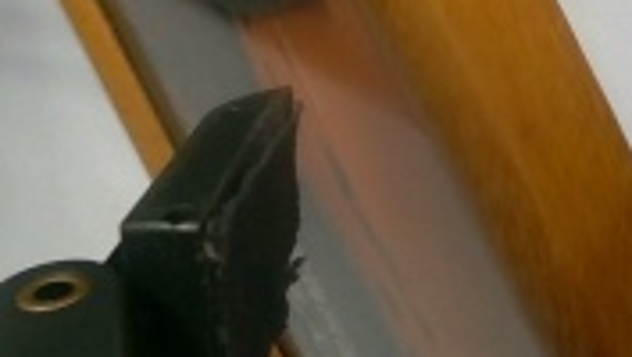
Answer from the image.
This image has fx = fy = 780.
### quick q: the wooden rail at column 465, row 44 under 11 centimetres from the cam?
Yes.

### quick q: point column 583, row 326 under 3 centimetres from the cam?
No.

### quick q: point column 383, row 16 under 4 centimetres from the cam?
No.

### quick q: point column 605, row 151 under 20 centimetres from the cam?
Yes.

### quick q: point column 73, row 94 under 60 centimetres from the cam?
Yes.

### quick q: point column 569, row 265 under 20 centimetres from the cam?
Yes.

